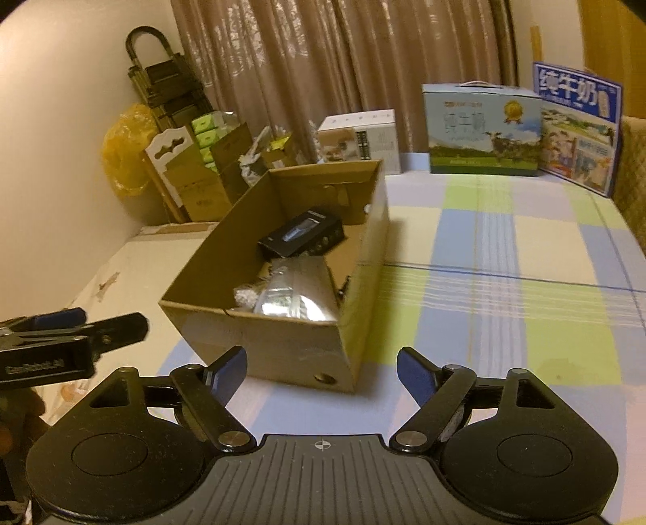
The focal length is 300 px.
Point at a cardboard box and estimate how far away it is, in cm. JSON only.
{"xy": [288, 350], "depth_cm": 28.1}
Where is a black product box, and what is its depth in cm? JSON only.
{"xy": [315, 232], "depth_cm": 48.4}
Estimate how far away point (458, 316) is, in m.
0.364
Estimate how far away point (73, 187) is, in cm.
109.3
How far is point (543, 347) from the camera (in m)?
0.291
